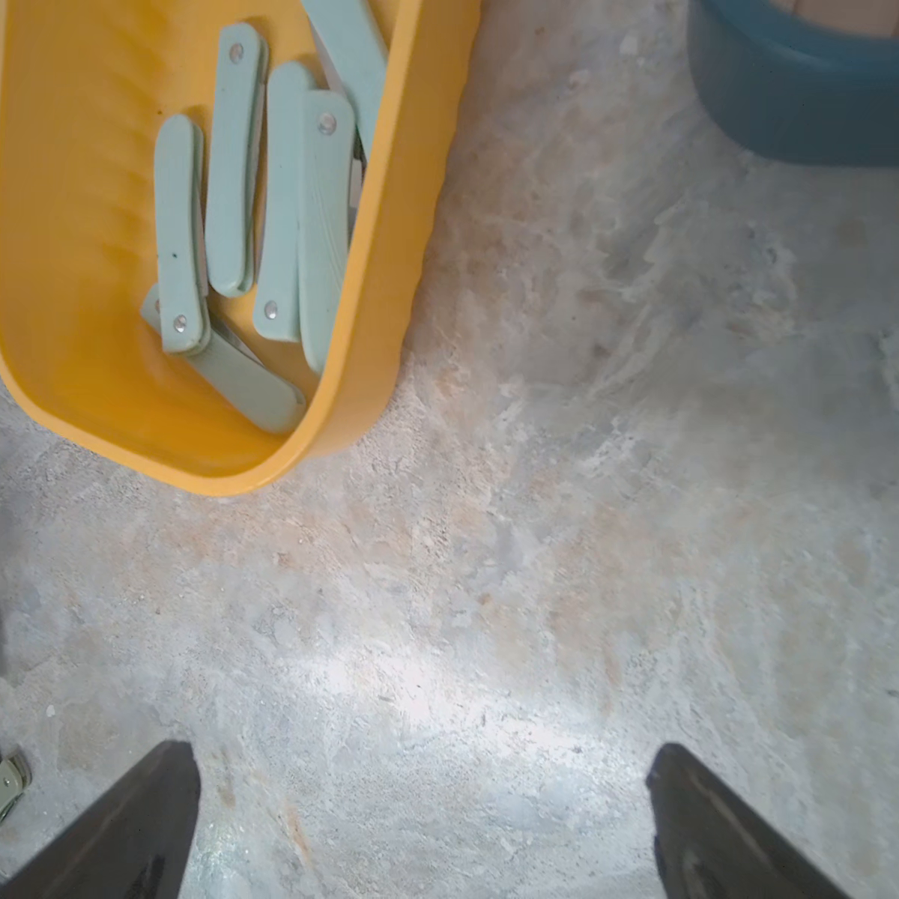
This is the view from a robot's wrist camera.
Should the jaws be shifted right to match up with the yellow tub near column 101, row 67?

No

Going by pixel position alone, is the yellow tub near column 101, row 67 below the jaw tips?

No.

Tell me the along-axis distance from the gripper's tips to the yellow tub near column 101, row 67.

Close to 189mm.

